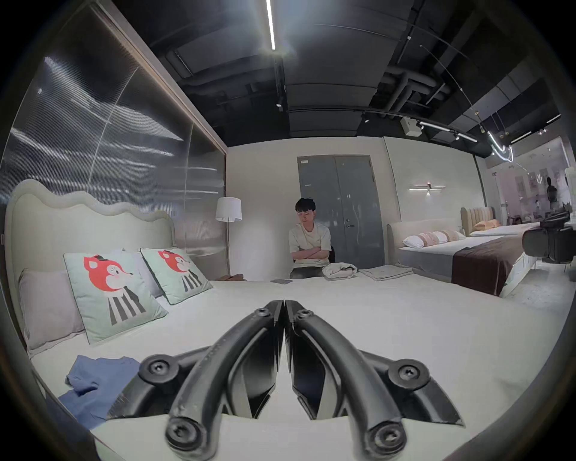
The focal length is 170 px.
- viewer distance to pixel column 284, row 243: 282.2 cm
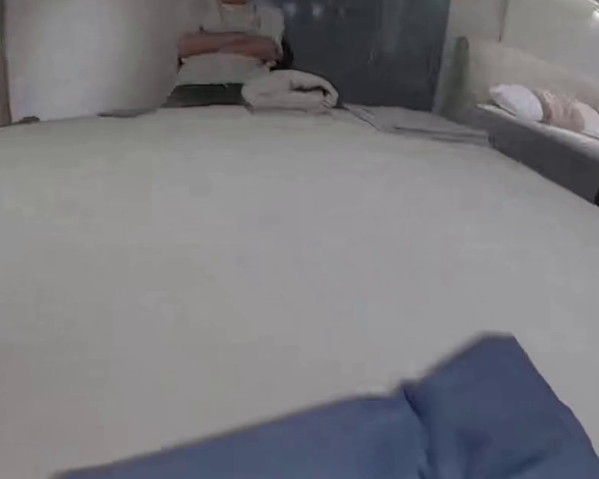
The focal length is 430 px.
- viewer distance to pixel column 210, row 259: 36.3 cm
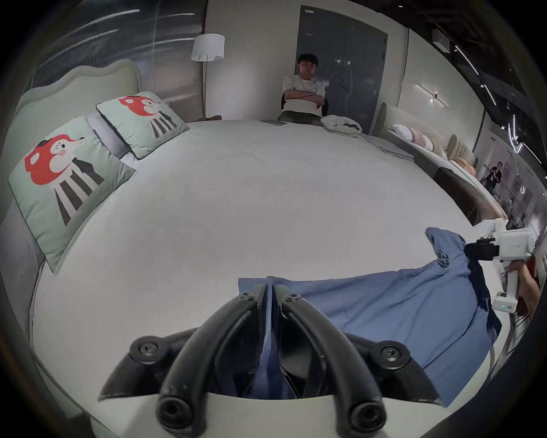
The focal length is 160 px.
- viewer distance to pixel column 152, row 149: 52.9 cm
